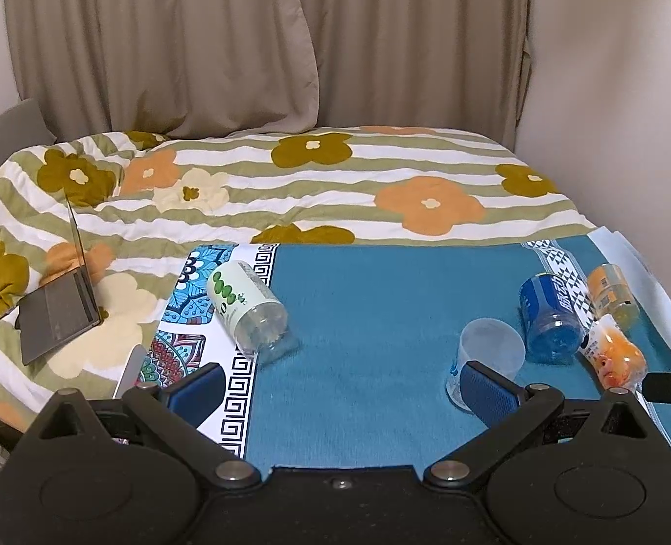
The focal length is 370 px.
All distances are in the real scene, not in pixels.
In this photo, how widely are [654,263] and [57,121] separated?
230.0 cm

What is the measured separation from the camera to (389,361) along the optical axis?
14.57 inches

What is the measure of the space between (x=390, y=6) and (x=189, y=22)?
77.5 centimetres

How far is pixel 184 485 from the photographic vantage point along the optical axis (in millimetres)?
53

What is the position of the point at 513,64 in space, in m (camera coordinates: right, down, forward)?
(0.740, -0.881, 1.221)

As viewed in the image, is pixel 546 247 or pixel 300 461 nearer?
pixel 300 461

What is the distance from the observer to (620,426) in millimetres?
73

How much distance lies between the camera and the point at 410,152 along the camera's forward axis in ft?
3.757

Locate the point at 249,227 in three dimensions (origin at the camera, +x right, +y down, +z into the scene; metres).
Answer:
(-0.212, -0.111, 0.886)

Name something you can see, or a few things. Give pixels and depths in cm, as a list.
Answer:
- laptop [58,306]: 66.6 cm
- flowered quilt [301,188]: 99.8 cm

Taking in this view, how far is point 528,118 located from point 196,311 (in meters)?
1.483

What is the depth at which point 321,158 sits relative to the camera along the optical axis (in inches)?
43.59

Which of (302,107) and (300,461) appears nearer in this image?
(300,461)

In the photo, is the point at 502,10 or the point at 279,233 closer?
the point at 279,233

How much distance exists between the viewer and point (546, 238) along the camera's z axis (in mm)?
771

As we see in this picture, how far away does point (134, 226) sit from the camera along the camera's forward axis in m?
0.892

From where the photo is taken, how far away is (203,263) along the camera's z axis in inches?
19.19

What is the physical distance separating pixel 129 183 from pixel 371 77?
1020 mm
